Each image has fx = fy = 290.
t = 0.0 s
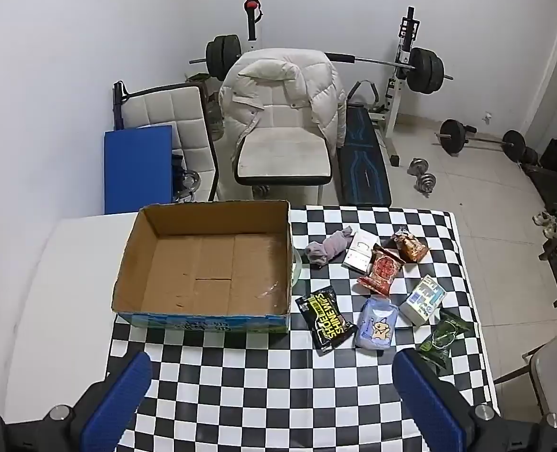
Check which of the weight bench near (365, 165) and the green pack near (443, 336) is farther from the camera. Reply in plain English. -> I'd go with the weight bench.
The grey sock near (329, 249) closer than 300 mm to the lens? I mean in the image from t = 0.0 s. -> nope
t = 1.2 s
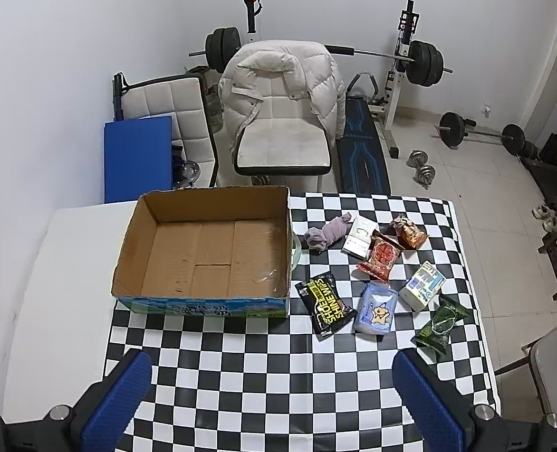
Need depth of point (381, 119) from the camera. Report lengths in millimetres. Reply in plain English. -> Around 2117 mm.
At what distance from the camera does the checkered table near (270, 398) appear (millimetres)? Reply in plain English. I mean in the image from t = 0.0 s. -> 458 mm, roughly.
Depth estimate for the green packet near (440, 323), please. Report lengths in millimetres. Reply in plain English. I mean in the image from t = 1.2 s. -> That's 490 mm.
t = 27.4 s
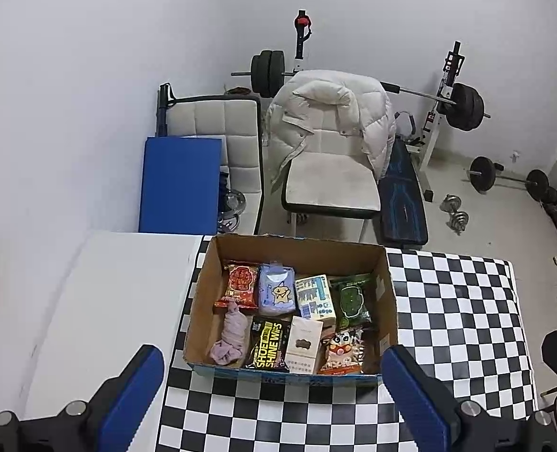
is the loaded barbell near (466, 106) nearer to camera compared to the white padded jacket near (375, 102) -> nope
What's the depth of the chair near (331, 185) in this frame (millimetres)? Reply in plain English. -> Estimated at 1283 mm.
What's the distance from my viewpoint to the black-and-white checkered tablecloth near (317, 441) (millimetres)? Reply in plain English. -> The depth is 386 mm.
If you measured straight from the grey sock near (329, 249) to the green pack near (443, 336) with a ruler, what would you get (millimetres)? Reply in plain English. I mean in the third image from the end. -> My estimate is 306 mm.
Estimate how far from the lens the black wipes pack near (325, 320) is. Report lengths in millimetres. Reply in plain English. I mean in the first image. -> I'd say 531 mm.
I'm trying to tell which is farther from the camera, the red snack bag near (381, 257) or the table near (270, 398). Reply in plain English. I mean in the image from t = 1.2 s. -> Looks like the red snack bag.
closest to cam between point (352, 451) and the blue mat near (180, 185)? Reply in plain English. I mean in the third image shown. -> Point (352, 451), it seems.
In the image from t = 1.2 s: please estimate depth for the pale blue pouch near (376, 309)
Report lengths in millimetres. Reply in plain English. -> Its depth is about 524 mm.
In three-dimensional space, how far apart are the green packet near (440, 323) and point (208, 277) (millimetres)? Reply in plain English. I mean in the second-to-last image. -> My estimate is 490 mm.
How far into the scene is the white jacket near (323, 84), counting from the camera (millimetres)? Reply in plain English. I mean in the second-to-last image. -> The camera is 1272 mm from the white jacket near (323, 84).
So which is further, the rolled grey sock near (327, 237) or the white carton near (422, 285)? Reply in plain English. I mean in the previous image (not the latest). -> The rolled grey sock sits farther back.
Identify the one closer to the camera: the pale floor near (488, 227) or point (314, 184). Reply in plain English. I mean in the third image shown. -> That's point (314, 184).
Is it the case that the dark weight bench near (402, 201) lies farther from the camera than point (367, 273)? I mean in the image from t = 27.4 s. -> yep
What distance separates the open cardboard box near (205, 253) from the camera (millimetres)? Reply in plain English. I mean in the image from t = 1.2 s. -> Depth: 627 mm.
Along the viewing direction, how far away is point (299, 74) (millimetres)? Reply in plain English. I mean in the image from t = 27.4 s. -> It's roughly 1208 mm from the lens.
